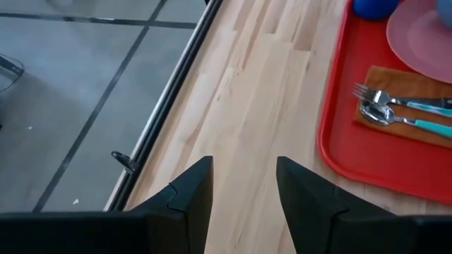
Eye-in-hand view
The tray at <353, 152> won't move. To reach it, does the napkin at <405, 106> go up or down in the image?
Down
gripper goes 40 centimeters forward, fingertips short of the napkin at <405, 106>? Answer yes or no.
No
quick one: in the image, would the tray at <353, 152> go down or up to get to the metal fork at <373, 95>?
Up
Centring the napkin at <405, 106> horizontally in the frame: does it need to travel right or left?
Left
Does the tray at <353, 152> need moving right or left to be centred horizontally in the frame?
Left
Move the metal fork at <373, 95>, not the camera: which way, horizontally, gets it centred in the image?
Left
